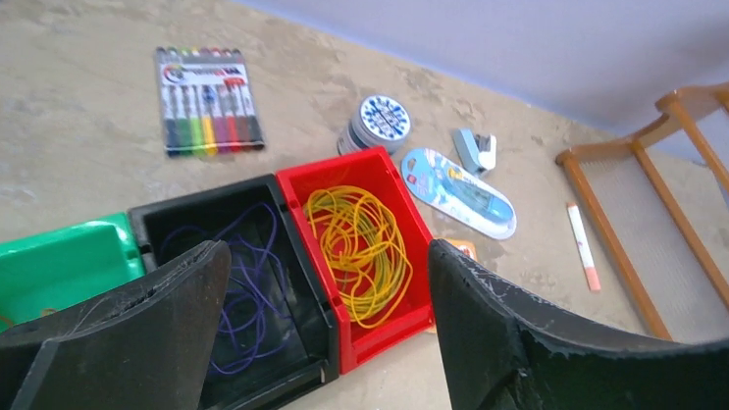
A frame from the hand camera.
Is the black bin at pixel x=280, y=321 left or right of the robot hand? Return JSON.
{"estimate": "left"}
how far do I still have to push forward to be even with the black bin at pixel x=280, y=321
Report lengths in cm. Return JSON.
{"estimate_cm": 8.3}
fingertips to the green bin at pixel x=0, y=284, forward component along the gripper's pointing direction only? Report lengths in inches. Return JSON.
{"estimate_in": 2.7}
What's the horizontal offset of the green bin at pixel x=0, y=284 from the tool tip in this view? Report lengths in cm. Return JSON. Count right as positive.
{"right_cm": -24.8}
